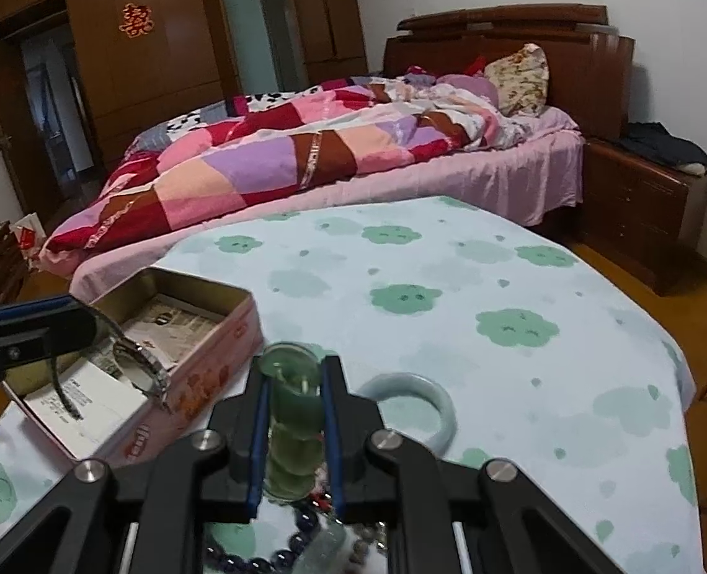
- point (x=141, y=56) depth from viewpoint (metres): 2.41
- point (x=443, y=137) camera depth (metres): 1.22
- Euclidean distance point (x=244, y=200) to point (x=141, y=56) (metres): 2.69
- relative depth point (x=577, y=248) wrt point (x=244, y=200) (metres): 0.52
